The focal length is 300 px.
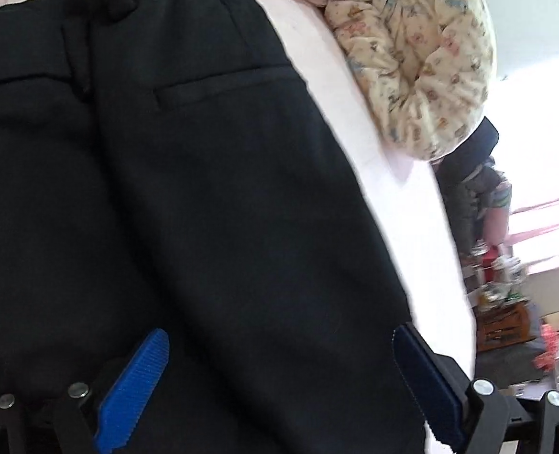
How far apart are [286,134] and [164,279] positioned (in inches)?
3.59

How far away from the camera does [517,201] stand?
1752mm

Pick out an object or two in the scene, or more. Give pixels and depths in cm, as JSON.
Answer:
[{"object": "rolled cream printed quilt", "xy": [422, 42], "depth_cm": 43.0}]

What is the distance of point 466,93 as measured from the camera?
1.378 ft

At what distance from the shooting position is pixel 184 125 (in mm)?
106

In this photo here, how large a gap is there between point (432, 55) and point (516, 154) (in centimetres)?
196.4

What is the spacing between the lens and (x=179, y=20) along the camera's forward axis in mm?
105

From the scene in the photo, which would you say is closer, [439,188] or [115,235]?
[115,235]

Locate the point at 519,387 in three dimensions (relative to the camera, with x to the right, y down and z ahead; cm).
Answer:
(215.9, 138.5, 168.5)

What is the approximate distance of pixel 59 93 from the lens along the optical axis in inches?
3.16

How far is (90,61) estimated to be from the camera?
86 mm

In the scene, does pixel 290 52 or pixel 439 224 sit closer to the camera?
pixel 290 52

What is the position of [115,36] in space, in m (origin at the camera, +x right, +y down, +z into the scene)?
(-0.066, -0.079, 0.088)

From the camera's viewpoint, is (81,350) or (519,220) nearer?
(81,350)

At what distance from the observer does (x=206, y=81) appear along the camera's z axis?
0.113m

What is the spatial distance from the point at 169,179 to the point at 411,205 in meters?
0.579

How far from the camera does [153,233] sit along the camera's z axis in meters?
0.101

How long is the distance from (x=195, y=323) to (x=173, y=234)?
0.037 m
